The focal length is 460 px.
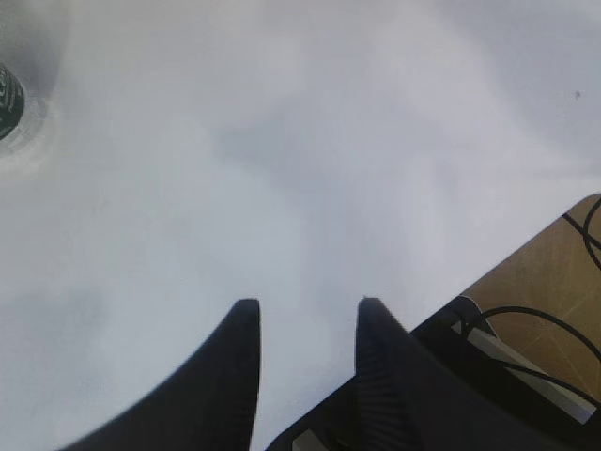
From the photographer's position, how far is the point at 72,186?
0.321 metres

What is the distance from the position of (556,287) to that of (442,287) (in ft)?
3.341

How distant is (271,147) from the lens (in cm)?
34.8

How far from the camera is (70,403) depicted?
0.294 metres

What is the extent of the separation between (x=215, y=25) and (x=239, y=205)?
0.143 metres

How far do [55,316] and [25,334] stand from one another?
0.020 metres

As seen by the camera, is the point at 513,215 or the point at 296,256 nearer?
the point at 296,256

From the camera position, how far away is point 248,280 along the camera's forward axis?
32.5cm

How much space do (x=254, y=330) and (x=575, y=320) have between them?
1.320 m

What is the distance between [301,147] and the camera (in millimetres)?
351

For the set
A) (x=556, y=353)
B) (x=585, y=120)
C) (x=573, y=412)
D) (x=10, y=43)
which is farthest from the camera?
(x=556, y=353)

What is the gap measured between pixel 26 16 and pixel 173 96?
0.391 ft

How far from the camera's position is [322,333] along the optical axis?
32.5 centimetres

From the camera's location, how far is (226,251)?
327 mm

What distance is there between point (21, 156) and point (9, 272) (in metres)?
0.079

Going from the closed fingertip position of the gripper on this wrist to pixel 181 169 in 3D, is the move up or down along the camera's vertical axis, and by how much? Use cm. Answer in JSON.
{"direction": "up", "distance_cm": 6.1}

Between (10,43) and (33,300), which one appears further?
(10,43)

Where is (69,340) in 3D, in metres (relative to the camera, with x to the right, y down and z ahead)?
(-0.149, 0.084, 0.301)

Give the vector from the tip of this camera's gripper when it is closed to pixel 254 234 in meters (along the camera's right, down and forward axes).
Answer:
(-0.036, -0.014, 0.212)

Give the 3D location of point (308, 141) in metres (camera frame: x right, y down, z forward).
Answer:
(0.005, -0.052, 0.353)

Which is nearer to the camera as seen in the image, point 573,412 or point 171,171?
point 171,171

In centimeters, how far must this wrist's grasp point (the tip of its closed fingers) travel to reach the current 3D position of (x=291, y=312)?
20.9

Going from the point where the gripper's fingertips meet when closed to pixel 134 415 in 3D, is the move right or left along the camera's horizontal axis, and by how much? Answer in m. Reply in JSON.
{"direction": "left", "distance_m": 0.027}

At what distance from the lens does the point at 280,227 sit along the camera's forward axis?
0.336 m

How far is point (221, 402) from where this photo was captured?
0.241 feet

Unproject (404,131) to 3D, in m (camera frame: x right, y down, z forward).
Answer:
(0.081, -0.062, 0.366)

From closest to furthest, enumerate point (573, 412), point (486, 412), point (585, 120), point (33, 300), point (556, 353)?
point (486, 412), point (33, 300), point (585, 120), point (573, 412), point (556, 353)
